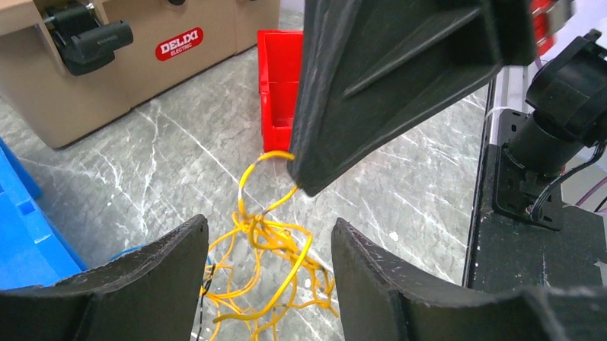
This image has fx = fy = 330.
Given the gripper's current pointing direction, how far ahead of the fingertips is the blue bin at (18, 255)? In metres, please.
Answer: 0.059 m.
how far is the hand from the small red plastic bin at (278, 42) at the finger tips
In metres, please.
Answer: 0.368 m.
left or right for the blue bin at (18, 255)
Answer: Left.
